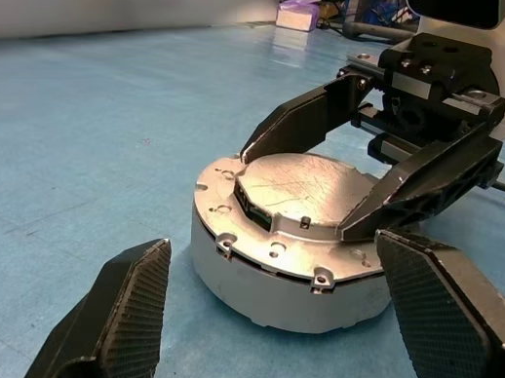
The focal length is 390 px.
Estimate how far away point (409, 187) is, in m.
0.132
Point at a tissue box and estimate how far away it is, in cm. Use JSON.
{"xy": [300, 17], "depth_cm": 97.9}
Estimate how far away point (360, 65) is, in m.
0.188
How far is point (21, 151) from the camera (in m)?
0.255
